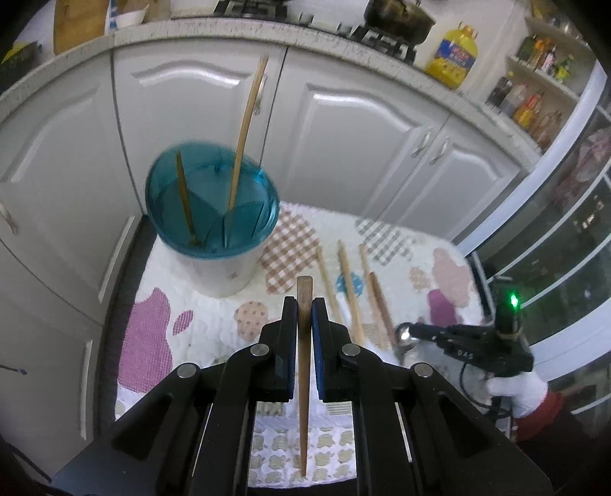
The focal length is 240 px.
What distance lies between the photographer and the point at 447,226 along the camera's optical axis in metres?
0.87

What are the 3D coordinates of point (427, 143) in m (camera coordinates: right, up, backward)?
(0.354, 0.301, -0.551)

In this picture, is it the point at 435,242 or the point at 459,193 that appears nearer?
the point at 435,242

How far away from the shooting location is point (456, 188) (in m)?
0.69

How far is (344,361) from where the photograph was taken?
7.8cm

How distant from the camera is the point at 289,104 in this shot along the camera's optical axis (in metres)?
0.48

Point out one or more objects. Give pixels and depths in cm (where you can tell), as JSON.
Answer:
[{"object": "quilted desk", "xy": [152, 327], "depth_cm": 22.3}, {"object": "teal-rimmed holder", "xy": [212, 213]}, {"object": "wooden chopstick", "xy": [304, 345], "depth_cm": 12.4}]

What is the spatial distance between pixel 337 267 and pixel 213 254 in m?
0.21

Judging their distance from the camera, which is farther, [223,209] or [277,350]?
[223,209]

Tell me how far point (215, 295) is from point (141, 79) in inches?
22.59

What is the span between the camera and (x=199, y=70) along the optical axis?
38.5 cm

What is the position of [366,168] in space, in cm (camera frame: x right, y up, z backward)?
(18.9, 24.0, -64.6)

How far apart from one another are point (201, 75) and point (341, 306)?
0.56m

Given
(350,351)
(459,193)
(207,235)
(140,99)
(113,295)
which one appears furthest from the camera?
(459,193)

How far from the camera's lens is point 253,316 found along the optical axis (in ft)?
0.88

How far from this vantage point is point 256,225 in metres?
0.22

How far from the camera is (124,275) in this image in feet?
2.23

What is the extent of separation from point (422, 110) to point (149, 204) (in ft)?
2.04
